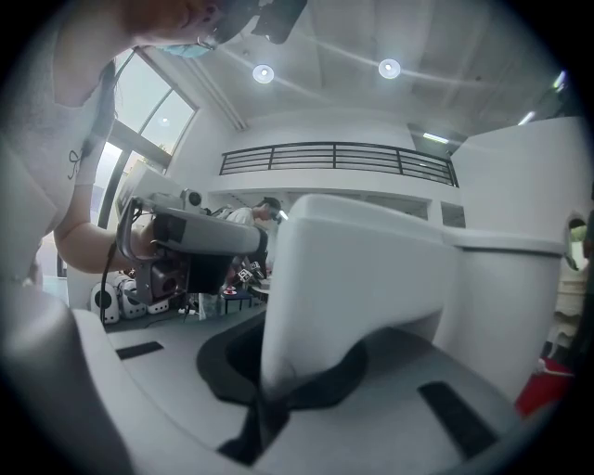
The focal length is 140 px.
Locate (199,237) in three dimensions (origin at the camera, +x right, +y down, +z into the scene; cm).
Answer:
(-7.3, 0.1, 9.3)

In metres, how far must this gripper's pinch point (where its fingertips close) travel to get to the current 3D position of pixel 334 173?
2.802

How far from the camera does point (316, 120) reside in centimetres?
272.0

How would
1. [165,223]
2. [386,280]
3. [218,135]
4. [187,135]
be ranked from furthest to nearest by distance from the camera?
1. [218,135]
2. [187,135]
3. [165,223]
4. [386,280]

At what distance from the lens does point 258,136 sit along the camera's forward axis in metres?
2.972

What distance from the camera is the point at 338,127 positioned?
8.550ft

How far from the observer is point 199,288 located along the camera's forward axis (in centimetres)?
12.7

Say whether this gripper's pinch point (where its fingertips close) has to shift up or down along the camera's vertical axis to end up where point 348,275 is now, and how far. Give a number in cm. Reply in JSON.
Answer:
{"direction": "up", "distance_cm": 3.5}

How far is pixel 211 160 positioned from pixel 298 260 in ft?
12.465

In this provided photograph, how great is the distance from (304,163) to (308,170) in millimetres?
245

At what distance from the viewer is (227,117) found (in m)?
2.747

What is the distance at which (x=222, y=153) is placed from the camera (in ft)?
9.866

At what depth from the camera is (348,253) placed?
63 millimetres

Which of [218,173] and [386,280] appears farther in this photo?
[218,173]

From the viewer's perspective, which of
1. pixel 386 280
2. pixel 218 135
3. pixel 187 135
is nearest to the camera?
pixel 386 280

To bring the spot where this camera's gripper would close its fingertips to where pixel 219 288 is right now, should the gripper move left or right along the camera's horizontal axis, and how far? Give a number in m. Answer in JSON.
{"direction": "left", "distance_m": 0.075}

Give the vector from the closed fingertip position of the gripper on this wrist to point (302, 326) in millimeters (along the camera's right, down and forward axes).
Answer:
(10, -10, -45)

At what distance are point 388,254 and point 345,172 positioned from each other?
2.834 metres

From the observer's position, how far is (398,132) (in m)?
2.333

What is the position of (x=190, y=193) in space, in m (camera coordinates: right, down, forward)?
(-0.131, -0.054, 0.146)

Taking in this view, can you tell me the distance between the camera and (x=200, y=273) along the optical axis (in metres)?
0.122

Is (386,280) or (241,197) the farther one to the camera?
(241,197)

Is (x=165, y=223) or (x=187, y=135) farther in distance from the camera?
(x=187, y=135)

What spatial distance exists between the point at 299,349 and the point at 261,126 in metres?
4.221

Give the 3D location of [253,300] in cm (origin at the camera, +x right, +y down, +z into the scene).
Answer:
(-40.7, 60.5, 124.6)

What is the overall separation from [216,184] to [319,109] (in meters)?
3.119

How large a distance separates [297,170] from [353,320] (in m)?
2.923
